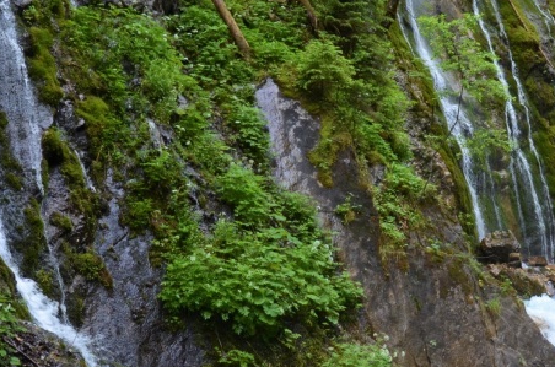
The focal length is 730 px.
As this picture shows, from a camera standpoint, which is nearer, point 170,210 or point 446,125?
point 170,210

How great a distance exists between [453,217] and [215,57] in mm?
4038

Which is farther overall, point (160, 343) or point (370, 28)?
point (370, 28)

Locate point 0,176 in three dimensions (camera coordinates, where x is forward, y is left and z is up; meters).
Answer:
(6.64, 2.42, 0.07)

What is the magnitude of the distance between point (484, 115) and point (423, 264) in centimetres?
796

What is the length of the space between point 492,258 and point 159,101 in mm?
7486

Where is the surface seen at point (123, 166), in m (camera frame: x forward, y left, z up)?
(7.40, 1.52, 0.18)

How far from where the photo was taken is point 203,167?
312 inches

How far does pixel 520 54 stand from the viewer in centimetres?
1718

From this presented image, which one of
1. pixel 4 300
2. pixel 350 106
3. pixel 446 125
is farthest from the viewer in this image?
pixel 446 125

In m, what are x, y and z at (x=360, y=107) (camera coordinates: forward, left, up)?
(9.85, -1.14, 1.04)

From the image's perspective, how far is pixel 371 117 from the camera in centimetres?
999

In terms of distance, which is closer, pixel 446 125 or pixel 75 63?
pixel 75 63

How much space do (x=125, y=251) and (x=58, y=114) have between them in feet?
5.20

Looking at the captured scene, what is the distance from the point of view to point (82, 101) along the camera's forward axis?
7.60m

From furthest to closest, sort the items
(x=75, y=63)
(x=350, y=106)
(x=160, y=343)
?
(x=350, y=106) > (x=75, y=63) > (x=160, y=343)

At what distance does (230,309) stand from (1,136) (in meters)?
2.63

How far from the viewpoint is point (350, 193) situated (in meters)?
8.50

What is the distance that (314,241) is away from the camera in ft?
25.6

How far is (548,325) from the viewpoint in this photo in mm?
11186

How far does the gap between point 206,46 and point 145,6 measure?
35.8 inches

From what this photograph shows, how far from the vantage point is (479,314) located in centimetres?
851

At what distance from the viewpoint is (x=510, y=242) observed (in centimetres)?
1330
